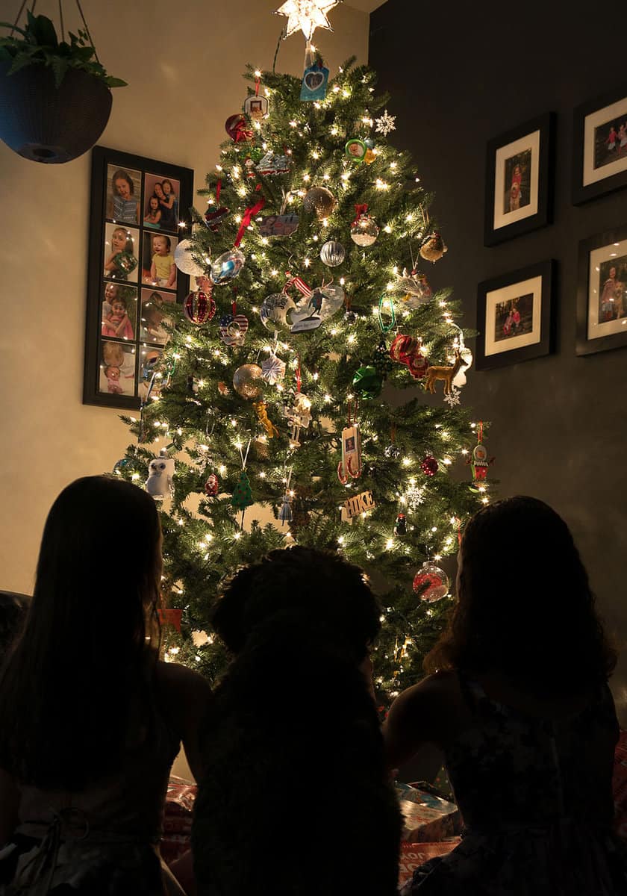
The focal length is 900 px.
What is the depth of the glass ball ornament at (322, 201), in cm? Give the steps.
Opposite edges: (319, 186), (319, 220)
Actual size ≈ 11.8 cm
Size in pixels = 220 - 186 = 34 px
Distance = focal length × actual size / size in pixels = 900 × 11.8 / 34 = 312.4 cm
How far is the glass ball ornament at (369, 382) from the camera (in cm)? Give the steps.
Opposite edges: (367, 365), (367, 399)
Actual size ≈ 11.7 cm
Size in pixels = 399 - 365 = 34 px
Distance = focal length × actual size / size in pixels = 900 × 11.7 / 34 = 309.7 cm
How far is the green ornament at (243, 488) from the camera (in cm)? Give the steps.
Opposite edges: (240, 473), (245, 509)
Actual size ≈ 12.6 cm
Size in pixels = √((245 - 240)² + (509 - 473)²) = 36 px
Distance = focal length × actual size / size in pixels = 900 × 12.6 / 36 = 315.0 cm
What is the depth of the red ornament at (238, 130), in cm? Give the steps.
Opposite edges: (238, 113), (238, 143)
Actual size ≈ 11.6 cm
Size in pixels = 143 - 113 = 30 px
Distance = focal length × actual size / size in pixels = 900 × 11.6 / 30 = 348.0 cm
